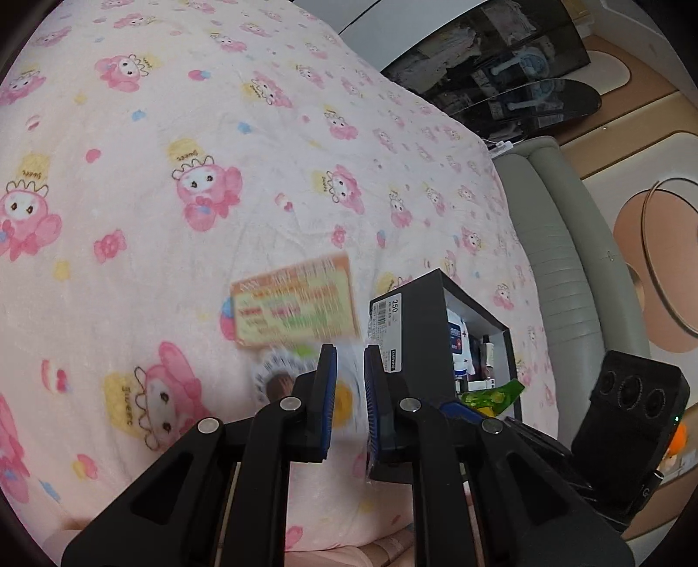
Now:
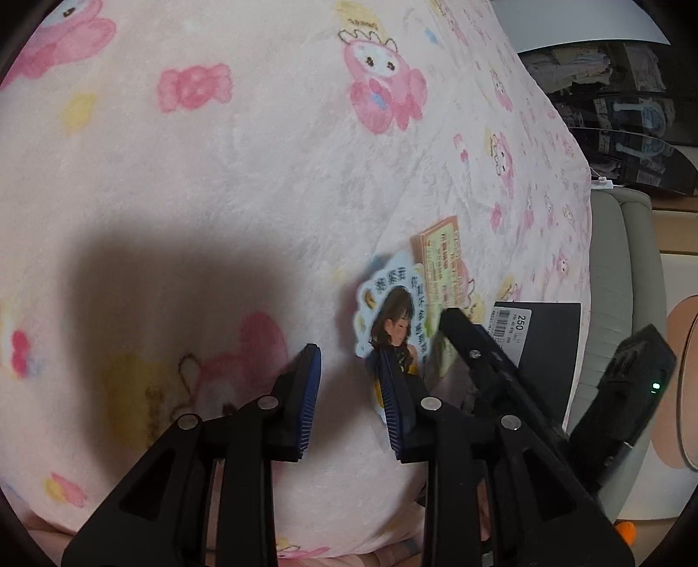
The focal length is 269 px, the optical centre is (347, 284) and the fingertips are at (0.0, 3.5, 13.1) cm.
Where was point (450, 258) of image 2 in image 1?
[289, 284]
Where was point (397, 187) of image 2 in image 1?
[229, 256]
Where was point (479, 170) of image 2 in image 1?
[309, 210]
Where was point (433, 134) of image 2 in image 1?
[252, 208]
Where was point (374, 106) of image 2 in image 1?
[201, 214]
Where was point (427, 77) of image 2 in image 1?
[241, 168]
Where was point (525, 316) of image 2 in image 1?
[397, 300]
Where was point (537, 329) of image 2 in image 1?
[408, 304]
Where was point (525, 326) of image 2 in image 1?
[398, 306]
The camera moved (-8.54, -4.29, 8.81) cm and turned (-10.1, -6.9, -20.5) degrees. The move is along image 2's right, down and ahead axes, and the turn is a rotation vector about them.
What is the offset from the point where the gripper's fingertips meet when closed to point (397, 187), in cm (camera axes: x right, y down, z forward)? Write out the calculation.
Match in image 1: (229, 256)
Lens distortion: too large to triangulate
Depth ≈ 13.6 cm
Right of the camera ≈ 2.7 cm
Down from the camera ≈ -5.2 cm
Offset = (right, down, depth) - fingertips = (2.7, -5.2, 13.6) - (0.0, 3.5, 13.1) = (2.7, -8.7, 0.5) cm
Would closing now pinch that exact spot? no
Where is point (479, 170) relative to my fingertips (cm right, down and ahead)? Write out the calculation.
Match in image 1: (309, 210)
Lens distortion: too large to triangulate
Depth ≈ 20.5 cm
Right of the camera ≈ 11.9 cm
Down from the camera ≈ -10.2 cm
Offset = (right, down, depth) - fingertips = (11.9, -10.2, 20.5) - (0.0, 3.5, 13.1) = (11.9, -13.7, 7.4) cm
Would closing now pinch that exact spot? no
